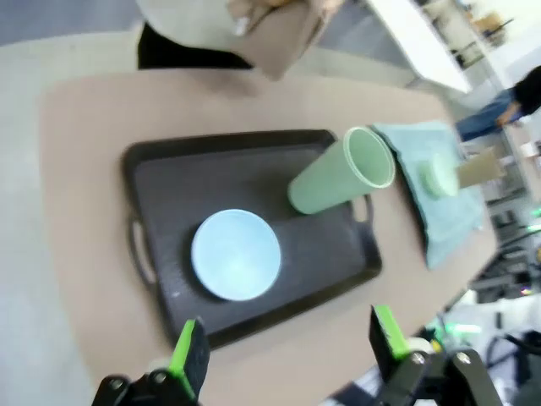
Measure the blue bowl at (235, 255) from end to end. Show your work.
True span ≈ 12.3 cm
Opposite edges: (235, 209), (235, 301)
Span in the image = 301 - 209 = 92 px
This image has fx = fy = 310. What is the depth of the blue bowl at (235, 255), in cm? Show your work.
Distance from the camera = focal length · true span / span in the image = 310 · 12.3 / 92 = 41.4 cm
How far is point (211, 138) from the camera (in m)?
0.469
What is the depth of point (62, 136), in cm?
35.5
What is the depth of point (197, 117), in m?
0.493
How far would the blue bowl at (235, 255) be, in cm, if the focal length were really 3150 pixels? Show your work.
Distance from the camera = focal length · true span / span in the image = 3150 · 12.3 / 92 = 421.1 cm
